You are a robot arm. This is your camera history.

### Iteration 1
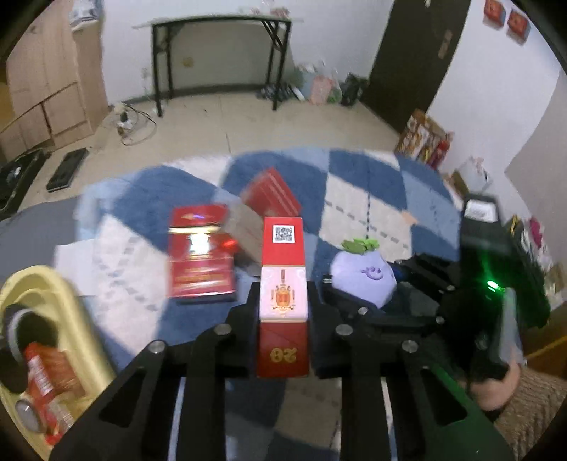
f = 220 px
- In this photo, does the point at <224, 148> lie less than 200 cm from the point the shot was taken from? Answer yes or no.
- yes
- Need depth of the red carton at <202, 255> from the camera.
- 19.3 cm
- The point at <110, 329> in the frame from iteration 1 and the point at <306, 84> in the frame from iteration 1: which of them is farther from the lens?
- the point at <306, 84> in the frame from iteration 1

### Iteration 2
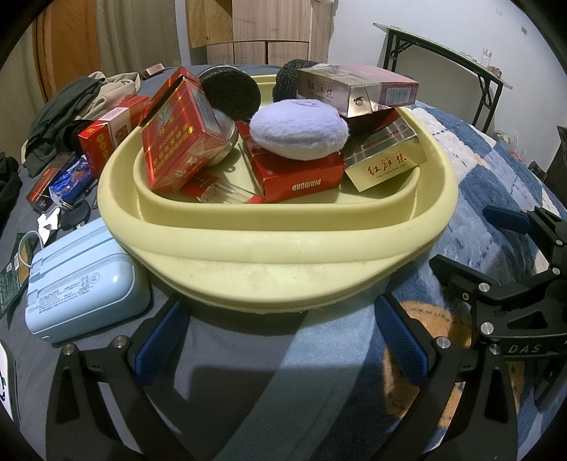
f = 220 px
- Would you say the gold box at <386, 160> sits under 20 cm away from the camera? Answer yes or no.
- yes
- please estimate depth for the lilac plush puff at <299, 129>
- 10.4 cm
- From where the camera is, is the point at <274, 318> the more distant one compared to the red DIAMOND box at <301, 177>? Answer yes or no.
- no
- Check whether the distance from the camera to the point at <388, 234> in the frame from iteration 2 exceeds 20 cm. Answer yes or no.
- no
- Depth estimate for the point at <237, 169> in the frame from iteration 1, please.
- 28.4 cm
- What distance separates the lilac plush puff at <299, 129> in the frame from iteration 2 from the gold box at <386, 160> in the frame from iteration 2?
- 6.5 cm
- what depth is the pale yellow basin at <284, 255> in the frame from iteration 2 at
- 7.6 cm
